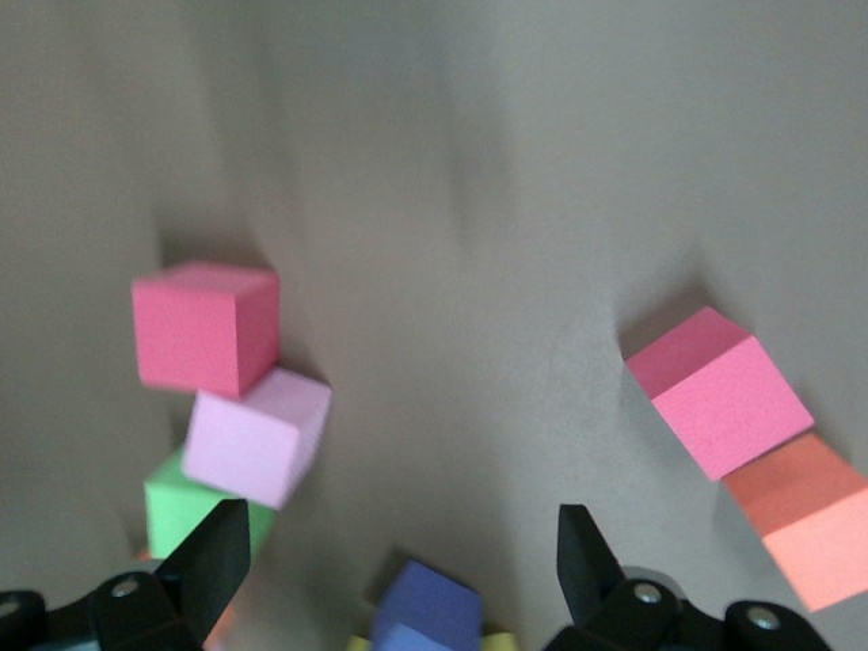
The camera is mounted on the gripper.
- the green block @ [179, 501] lateral displacement from the gripper axis: left by 0.150 m
- the pink cube @ [206, 318] fingertip range: 0.182 m
- gap fingertips the pale pink block @ [251, 446]: 0.174 m
- approach-axis distance from fingertips to the green block @ [179, 501]: 0.154 m
